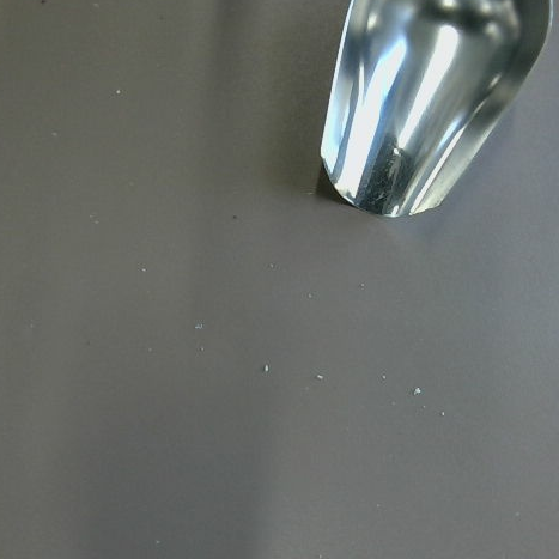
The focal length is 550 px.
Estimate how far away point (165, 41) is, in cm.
31.4
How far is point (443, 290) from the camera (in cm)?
30.1
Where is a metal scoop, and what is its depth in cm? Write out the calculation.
Pixel: (436, 56)
Opposite edges: (335, 74), (504, 107)
Span in pixels = √((504 − 335)² + (107 − 74)²) = 172 px
Real span ≈ 8.9 cm
Depth = focal length × real span ÷ span in pixels = 550 × 8.9 ÷ 172 = 28.5 cm
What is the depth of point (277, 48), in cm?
31.3
